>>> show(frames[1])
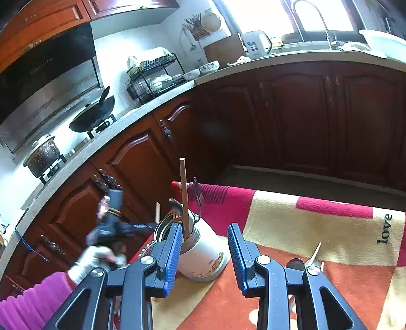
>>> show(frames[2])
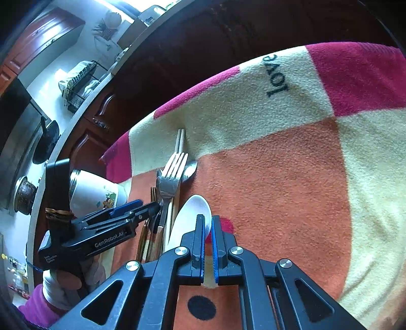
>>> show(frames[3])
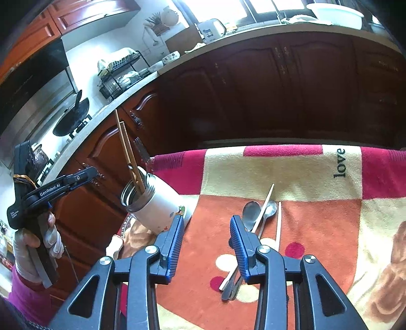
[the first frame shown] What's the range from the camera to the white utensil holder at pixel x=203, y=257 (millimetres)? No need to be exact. 239 millimetres.
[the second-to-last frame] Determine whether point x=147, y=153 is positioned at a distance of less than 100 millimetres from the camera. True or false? False.
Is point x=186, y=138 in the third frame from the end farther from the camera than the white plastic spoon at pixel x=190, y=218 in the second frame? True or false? True.
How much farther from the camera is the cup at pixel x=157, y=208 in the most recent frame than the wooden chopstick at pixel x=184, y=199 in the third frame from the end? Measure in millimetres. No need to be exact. 70 millimetres.
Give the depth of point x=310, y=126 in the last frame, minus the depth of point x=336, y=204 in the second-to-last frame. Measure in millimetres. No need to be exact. 678 millimetres.
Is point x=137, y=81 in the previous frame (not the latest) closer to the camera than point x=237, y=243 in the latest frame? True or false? False.
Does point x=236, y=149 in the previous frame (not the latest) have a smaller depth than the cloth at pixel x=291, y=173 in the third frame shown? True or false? True.
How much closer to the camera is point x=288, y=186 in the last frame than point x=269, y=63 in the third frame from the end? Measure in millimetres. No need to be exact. 411 millimetres.
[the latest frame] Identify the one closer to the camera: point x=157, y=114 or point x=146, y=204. Point x=146, y=204.
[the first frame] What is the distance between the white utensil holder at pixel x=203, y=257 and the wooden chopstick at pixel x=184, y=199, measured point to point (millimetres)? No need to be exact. 114 millimetres.
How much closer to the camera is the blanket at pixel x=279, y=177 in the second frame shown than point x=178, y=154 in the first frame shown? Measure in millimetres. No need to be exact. 875 millimetres.
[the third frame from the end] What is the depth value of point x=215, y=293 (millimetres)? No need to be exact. 241 millimetres.
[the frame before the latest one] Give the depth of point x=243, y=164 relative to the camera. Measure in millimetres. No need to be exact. 155 millimetres.
